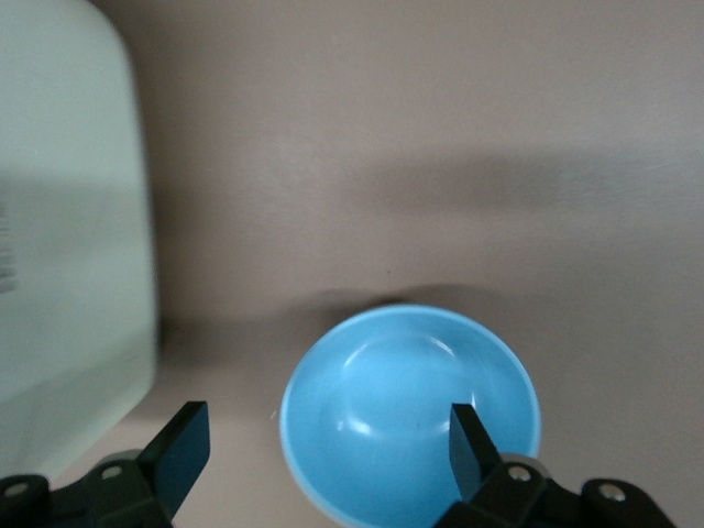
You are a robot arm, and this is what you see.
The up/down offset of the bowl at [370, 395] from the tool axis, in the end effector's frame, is 2.3 cm down.
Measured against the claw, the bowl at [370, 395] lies right.
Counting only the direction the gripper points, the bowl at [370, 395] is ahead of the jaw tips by 9.3 cm.
